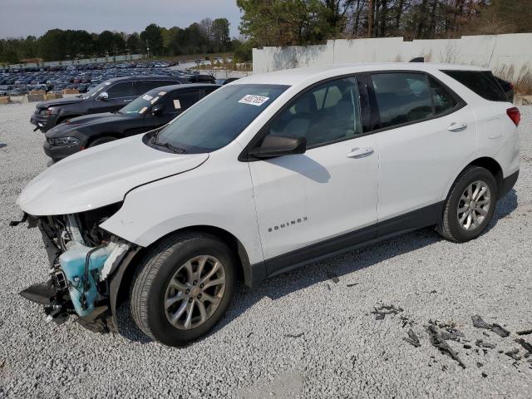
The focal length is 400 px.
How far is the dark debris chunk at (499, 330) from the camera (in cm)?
280.3
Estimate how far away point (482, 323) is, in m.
2.883
